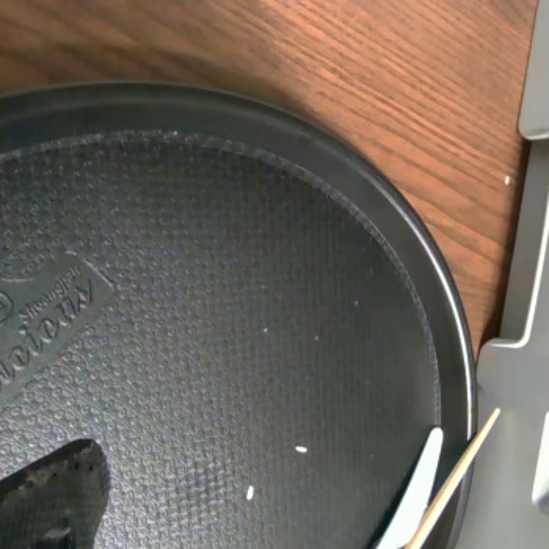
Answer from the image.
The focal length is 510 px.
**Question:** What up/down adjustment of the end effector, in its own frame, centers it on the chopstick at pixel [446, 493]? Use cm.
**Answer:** It's 18.1 centimetres down in the gripper's frame.

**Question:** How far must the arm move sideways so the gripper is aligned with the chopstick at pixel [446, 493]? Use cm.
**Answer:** For the chopstick at pixel [446, 493]: 6.0 centimetres right.

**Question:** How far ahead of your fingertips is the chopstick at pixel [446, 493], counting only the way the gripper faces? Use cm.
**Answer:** About 15.3 centimetres.

